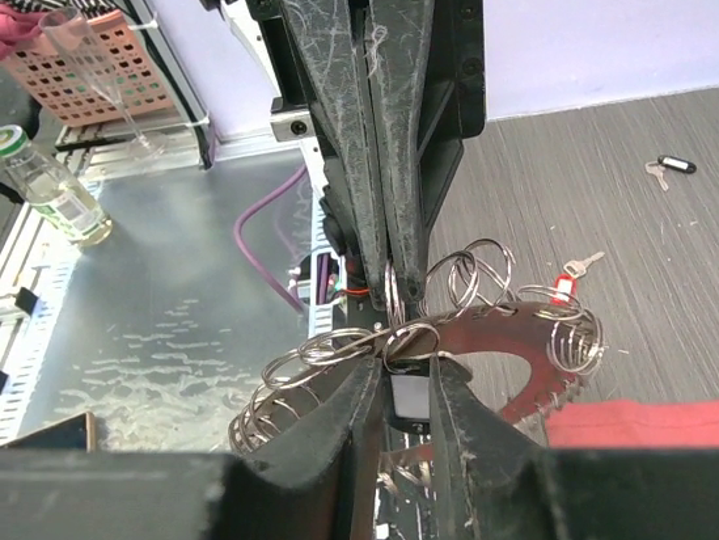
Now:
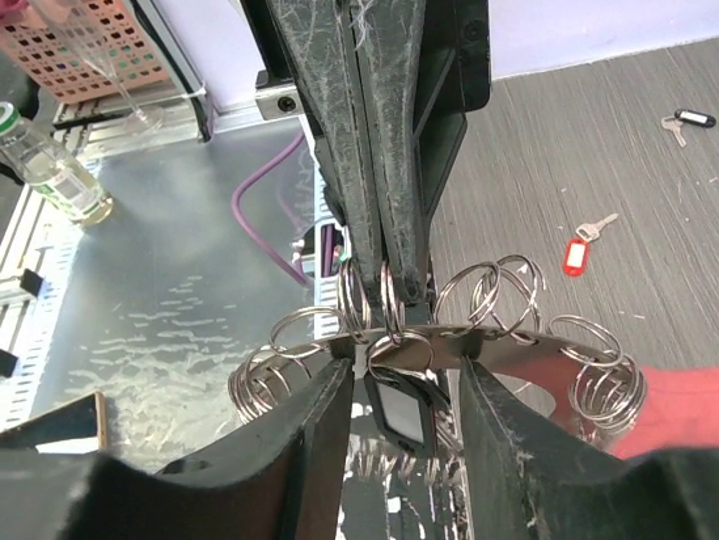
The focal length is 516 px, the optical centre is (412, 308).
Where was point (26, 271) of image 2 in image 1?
[22, 290]
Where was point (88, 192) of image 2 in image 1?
[89, 213]
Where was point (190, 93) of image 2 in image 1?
[194, 122]
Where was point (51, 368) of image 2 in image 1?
[42, 387]
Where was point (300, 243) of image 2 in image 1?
[296, 270]
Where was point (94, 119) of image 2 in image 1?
[97, 143]
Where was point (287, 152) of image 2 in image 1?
[289, 184]
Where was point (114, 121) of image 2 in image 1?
[116, 145]
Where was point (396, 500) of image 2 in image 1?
[384, 526]
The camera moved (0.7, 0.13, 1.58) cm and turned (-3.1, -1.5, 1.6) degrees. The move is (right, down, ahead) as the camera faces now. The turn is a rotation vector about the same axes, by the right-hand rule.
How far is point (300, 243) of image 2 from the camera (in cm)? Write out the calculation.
In image 1: (296, 270)
Lens distortion: small
Without the rotation = (296, 270) rotated by (3.1, 1.5, -1.6) degrees = (308, 245)
Shift in x = 308 - 300 = 8 px, too small to triangulate
Depth by eye ≈ 63.1 cm
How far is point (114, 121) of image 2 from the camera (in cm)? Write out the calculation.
In image 1: (116, 145)
Lens distortion: small
Without the rotation = (116, 145) rotated by (3.1, 1.5, -1.6) degrees = (124, 125)
Shift in x = 124 - 114 = 10 px
Pixels from centre = 124 - 412 = -288 px
Depth = (focal length × move right - pixels from centre × move ahead) / shift = (516 × 0.7 - (-288) × 1.58) / 10 = (361.2 - (-455.04)) / 10 = 816.24 / 10 = 81.6 cm
